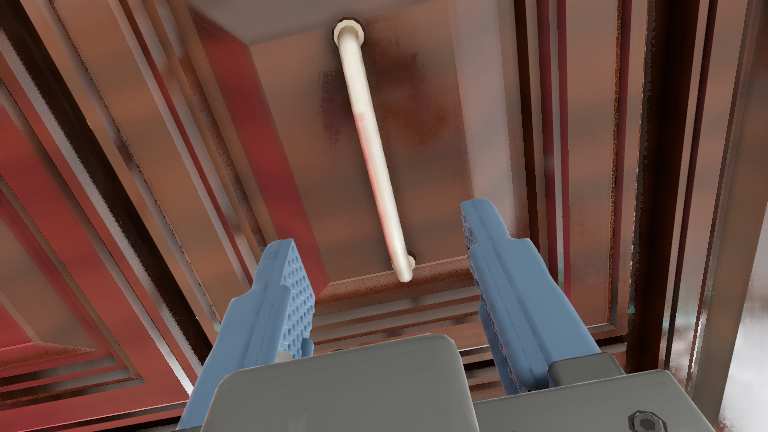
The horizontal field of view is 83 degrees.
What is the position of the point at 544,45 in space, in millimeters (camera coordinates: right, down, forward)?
(78, -83, 212)

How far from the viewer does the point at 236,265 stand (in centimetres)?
26.3

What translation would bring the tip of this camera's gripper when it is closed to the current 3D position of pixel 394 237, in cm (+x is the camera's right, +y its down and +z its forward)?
(0.5, -0.2, 6.1)

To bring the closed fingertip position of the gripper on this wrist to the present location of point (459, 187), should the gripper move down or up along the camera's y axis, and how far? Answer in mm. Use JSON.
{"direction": "up", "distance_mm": 29}

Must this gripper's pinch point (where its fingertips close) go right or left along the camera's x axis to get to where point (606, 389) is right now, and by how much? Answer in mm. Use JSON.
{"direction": "right", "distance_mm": 34}

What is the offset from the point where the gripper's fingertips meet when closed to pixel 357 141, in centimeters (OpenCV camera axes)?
(-1.4, -5.2, 7.1)

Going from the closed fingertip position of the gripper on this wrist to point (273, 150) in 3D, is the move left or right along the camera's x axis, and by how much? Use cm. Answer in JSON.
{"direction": "left", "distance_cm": 5.9}

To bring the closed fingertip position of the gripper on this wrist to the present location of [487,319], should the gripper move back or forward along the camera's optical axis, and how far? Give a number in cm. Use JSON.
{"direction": "back", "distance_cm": 2.8}

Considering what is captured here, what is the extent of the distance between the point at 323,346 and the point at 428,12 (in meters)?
0.215

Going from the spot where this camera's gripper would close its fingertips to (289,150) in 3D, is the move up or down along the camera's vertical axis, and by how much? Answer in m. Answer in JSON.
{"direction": "up", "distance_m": 0.047}

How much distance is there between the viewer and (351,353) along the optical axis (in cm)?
5.5

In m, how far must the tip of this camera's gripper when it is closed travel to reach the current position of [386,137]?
0.089

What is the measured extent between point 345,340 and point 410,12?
20.6cm

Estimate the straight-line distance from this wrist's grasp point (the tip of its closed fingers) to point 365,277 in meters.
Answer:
0.118

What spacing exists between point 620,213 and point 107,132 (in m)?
0.282

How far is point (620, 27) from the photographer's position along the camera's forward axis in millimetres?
208

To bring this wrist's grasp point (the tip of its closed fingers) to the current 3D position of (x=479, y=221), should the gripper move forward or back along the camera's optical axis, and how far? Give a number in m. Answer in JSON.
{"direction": "back", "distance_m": 0.023}

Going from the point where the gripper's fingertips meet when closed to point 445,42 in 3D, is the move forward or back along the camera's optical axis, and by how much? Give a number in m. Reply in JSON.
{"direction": "forward", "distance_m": 0.049}

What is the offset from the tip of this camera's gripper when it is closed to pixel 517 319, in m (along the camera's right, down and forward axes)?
(0.030, 0.010, -0.061)

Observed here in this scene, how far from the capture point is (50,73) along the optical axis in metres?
0.224
